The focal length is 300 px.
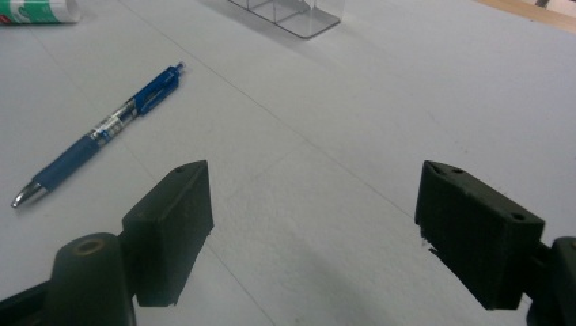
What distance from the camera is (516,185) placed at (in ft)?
0.598

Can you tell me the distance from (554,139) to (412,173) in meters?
0.114

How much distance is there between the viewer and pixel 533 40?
0.948ft

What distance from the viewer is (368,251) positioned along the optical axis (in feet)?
0.509

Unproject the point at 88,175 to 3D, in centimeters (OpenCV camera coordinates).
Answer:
(-12.4, 0.8, 18.3)

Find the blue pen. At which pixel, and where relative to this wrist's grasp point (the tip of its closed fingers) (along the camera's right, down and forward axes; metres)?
[102, 128], offset (-0.132, -0.029, 0.084)

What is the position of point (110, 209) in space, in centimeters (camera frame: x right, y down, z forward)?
(-10.1, 2.7, 16.9)

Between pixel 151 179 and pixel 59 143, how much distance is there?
7.7cm

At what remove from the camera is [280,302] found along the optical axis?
0.140m

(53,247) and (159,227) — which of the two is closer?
(159,227)

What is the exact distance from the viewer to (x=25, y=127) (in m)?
0.208

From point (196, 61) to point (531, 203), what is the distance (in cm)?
26.6

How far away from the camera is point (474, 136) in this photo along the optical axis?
208mm

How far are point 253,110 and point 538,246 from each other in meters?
0.185

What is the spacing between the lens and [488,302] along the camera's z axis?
2.81 inches

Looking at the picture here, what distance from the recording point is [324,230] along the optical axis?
16.3 cm

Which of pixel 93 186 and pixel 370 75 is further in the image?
pixel 370 75

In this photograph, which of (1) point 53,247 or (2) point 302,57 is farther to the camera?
(2) point 302,57
